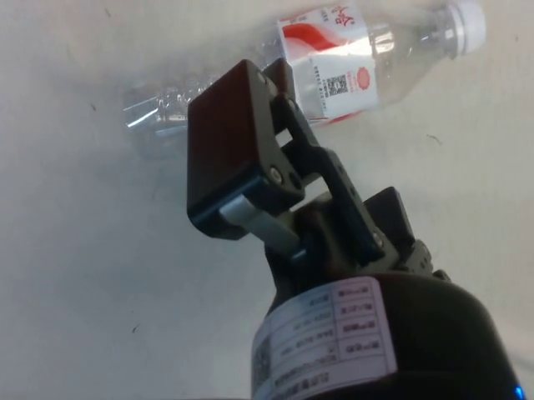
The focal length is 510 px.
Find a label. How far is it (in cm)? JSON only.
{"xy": [329, 37], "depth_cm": 29.4}
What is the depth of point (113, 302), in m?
0.488
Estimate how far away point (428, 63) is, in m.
0.314
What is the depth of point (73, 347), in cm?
52.3
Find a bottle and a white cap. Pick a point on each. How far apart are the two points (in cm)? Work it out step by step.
Bottle: pixel (356, 57), depth ≈ 29.5 cm
White cap: pixel (468, 14), depth ≈ 30.3 cm
Gap across the image ≈ 7.3 cm
Depth gap = 30.3 − 29.5 = 0.8 cm
Straight-line distance = √(gap across the image² + depth gap²) = √(7.3² + 0.8²) = 7.3 cm
